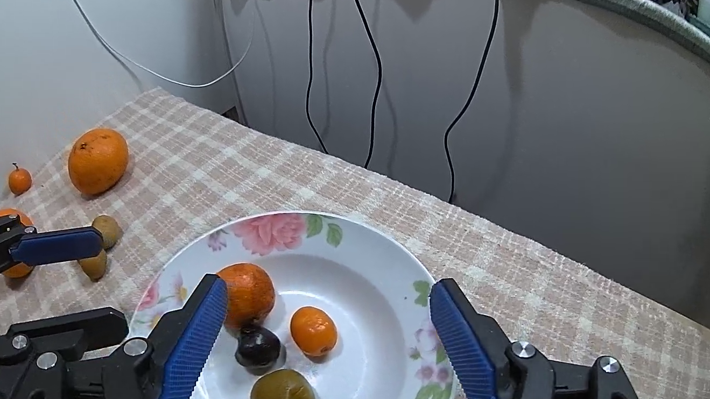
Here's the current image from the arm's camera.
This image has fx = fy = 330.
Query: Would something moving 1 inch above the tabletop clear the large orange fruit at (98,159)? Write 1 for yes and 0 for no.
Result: 0
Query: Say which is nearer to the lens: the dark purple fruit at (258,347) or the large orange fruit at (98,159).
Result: the dark purple fruit
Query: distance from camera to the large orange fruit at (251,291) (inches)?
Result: 6.6 inches
